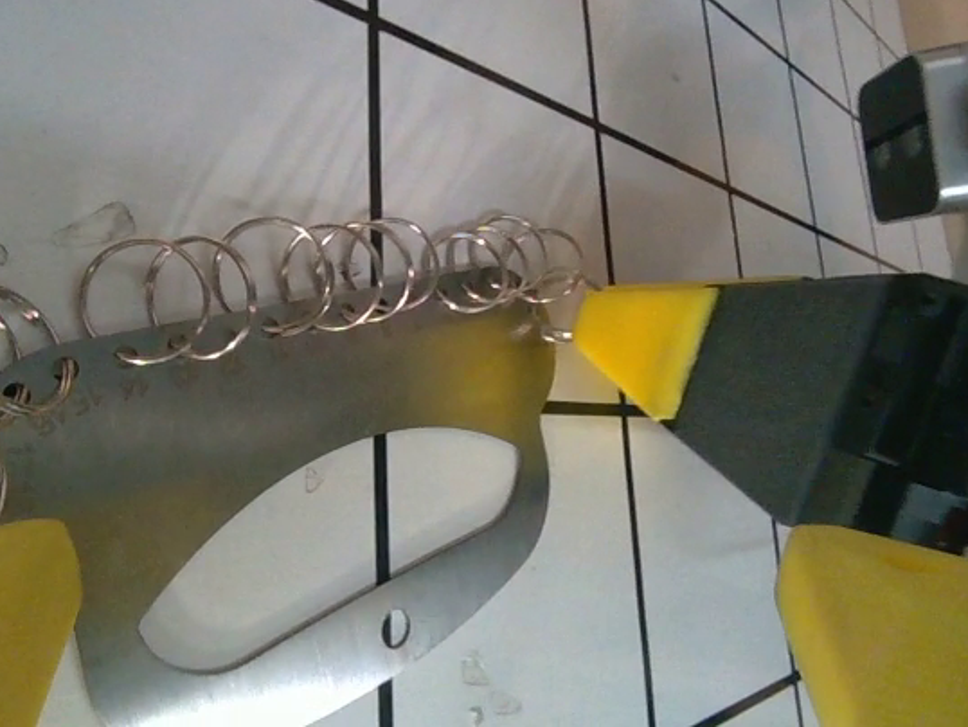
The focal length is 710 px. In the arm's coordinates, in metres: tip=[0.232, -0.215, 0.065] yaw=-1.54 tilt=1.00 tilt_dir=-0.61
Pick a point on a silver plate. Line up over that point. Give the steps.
Silver plate: at (152, 457)
Spot straight below the gripper: (221, 541)
Offset right in the picture ≈ -0.015 m
Offset up in the picture ≈ 0.014 m
Picture right, in the arm's axes = (cos(yaw), sin(yaw)) = (cos(-1.54), sin(-1.54)) = (0.031, -1.000)
Picture up, in the arm's axes = (-sin(yaw), cos(yaw)) = (1.000, 0.031)
Move = offset right × picture right + offset up × picture up = -0.015 × (0.031, -1.000) + 0.014 × (1.000, 0.031) = (0.014, 0.015) m
New position = tip + move = (0.232, -0.215) + (0.014, 0.015) = (0.246, -0.200) m
Length of the move = √(0.014² + 0.015²) = 0.021 m
Already lined up (within 0.02 m)? 0.021 ≥ 0.02, so no
